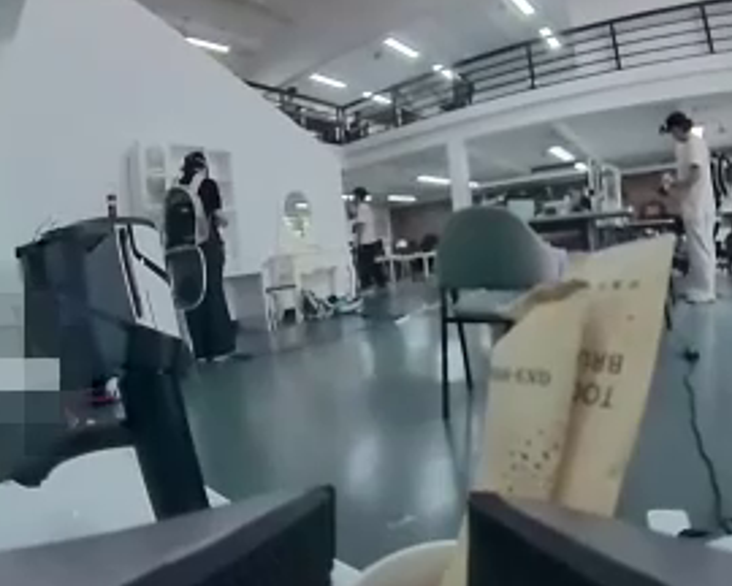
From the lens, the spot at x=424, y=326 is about 336 centimeters away.
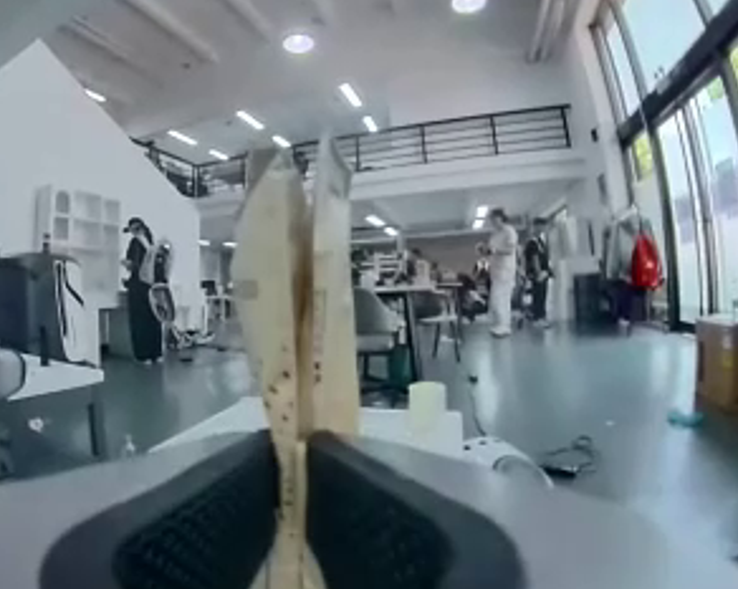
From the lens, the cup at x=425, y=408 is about 87 centimeters away.
